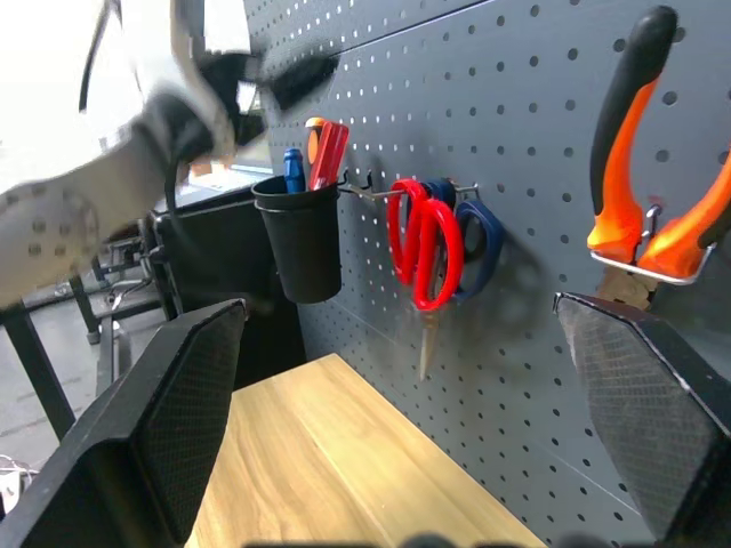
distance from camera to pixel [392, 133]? around 0.390 m
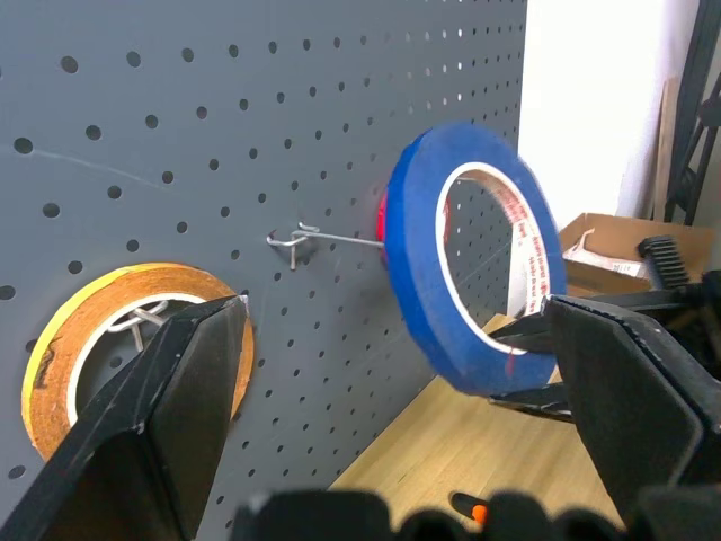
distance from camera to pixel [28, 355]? around 0.181 m
